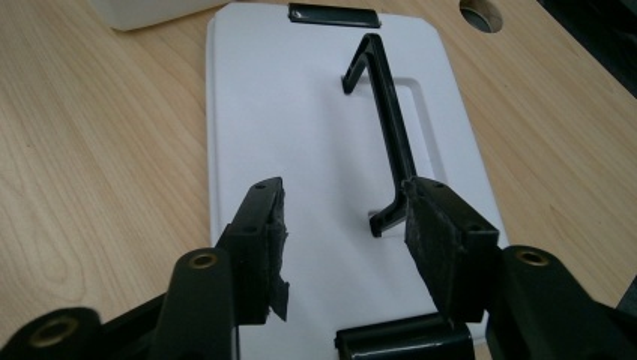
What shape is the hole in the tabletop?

The hole in the tabletop is round.

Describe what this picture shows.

Two black gripper fingers reach over a white lid with a black handle and black clips, resting on a light wood-grain surface.

Checking: how far is the raised black handle at x=386, y=128 from my camera right now? No need to be exact.

16 cm

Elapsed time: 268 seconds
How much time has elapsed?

268 seconds have elapsed.

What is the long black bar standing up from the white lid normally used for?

Lifting or carrying

